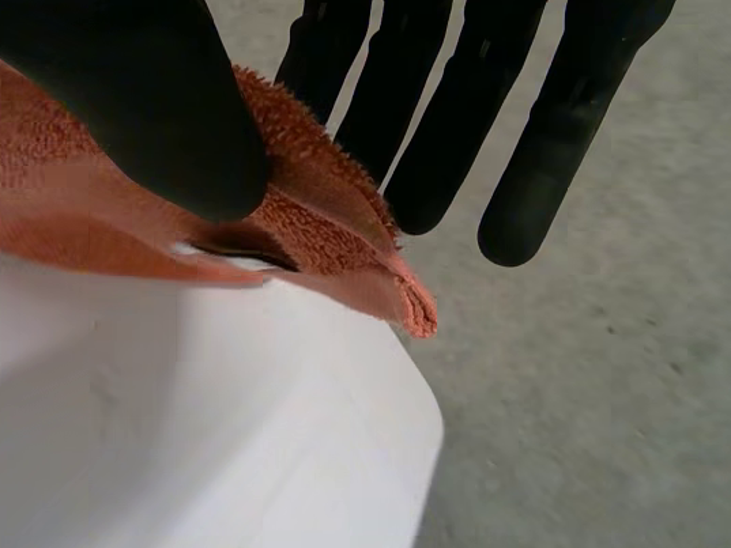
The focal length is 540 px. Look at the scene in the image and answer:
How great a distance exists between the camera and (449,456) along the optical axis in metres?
0.673

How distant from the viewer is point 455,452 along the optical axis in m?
0.669

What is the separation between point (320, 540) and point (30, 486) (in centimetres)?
19.2

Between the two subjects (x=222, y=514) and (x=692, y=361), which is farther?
(x=692, y=361)

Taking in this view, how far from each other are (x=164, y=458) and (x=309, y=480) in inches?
4.81

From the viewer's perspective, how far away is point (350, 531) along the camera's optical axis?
1.270 ft

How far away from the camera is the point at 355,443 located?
450 mm

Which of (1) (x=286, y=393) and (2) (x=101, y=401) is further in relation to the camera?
(1) (x=286, y=393)

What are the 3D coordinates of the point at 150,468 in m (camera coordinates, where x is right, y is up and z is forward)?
(-0.111, -0.101, 0.277)

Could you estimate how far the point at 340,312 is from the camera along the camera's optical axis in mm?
555

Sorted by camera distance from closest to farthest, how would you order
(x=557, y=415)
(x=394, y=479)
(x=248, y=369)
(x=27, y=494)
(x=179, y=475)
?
(x=27, y=494), (x=179, y=475), (x=248, y=369), (x=394, y=479), (x=557, y=415)

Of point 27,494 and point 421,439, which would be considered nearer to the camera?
point 27,494

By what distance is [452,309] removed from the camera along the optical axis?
623 millimetres

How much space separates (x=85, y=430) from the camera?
0.257m

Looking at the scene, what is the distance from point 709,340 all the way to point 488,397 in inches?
9.24

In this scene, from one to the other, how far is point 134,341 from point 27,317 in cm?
6.1

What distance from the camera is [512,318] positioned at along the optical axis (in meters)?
0.606

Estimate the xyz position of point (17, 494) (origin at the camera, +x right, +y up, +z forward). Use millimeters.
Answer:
(-145, -92, 220)

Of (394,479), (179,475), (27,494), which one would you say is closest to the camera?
(27,494)

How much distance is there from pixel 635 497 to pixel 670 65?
46.0 centimetres

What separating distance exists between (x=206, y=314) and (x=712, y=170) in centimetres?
48.1

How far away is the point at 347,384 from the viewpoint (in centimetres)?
49.0

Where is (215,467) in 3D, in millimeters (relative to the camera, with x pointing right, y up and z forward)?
(-87, -113, 314)
